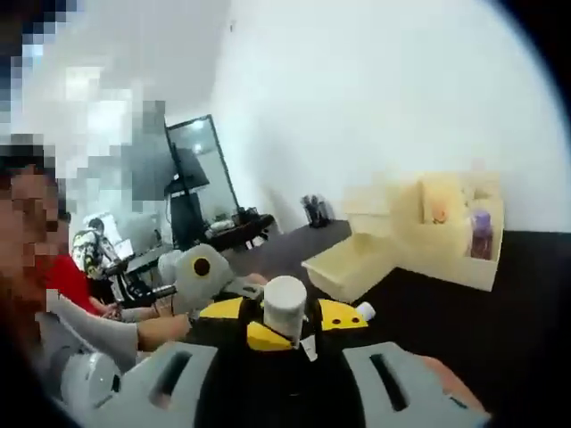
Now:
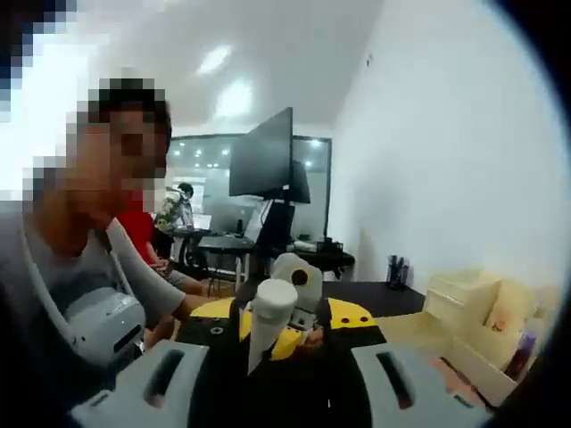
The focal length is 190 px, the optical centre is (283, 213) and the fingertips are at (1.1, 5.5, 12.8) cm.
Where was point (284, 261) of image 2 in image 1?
[184, 255]
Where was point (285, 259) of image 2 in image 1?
[186, 253]
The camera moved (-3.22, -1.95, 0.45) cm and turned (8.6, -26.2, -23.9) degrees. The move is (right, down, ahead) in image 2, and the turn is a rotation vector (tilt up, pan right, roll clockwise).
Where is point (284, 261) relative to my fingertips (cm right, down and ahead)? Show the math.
In image 1: (184, 255)
Lens distortion: too large to triangulate
Depth ≈ 25.5 cm
Right of the camera ≈ 0.1 cm
Down from the camera ≈ 6.6 cm
Offset = (right, down, depth) − fingertips = (0.1, 6.6, 25.5) − (1.1, 5.5, 12.8) = (-1.0, 1.1, 12.7) cm
Between the fingers? no
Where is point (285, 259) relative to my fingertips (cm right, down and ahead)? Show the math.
In image 1: (186, 253)
Lens distortion: too large to triangulate
Depth ≈ 25.8 cm
Right of the camera ≈ 0.2 cm
Down from the camera ≈ 6.5 cm
Offset = (right, down, depth) − fingertips = (0.2, 6.5, 25.8) − (1.1, 5.5, 12.8) = (-0.9, 1.0, 13.0) cm
Between the fingers? no
